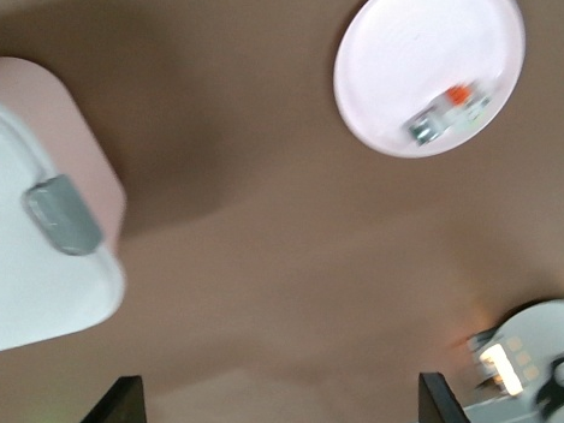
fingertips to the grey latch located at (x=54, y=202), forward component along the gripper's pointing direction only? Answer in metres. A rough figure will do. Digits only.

0.18

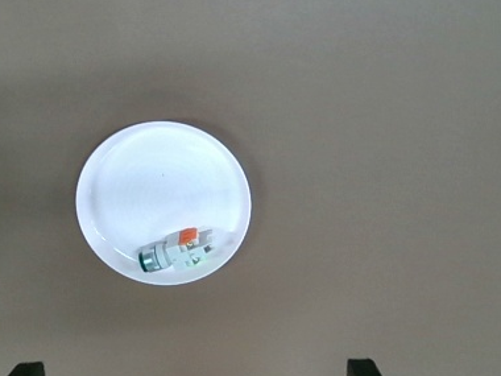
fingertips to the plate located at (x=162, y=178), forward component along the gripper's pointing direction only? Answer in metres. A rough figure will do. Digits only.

0.39

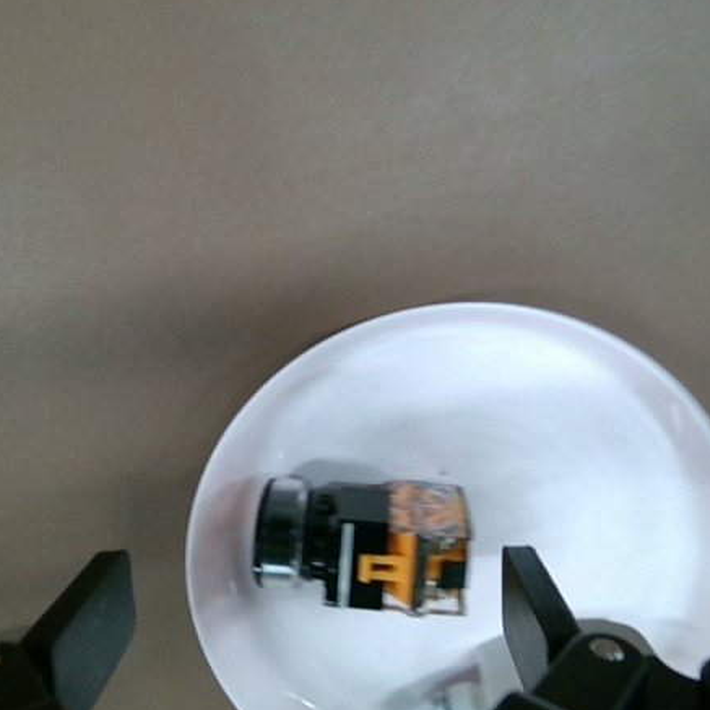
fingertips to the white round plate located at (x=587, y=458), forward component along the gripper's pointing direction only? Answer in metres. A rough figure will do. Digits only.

0.05

